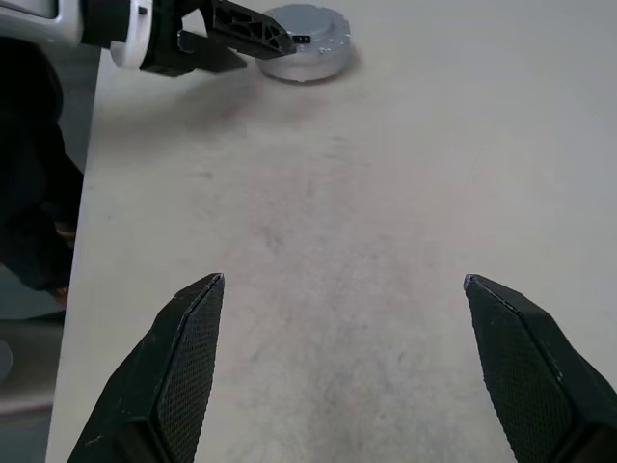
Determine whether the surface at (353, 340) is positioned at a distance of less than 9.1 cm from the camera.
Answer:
Nope.
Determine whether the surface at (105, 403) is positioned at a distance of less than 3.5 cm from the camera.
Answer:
Nope.
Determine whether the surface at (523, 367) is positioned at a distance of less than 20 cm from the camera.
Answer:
Yep.
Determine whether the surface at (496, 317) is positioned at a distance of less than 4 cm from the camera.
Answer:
Nope.
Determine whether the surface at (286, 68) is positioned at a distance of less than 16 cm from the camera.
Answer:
Nope.
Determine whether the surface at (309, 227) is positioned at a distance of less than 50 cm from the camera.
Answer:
Yep.
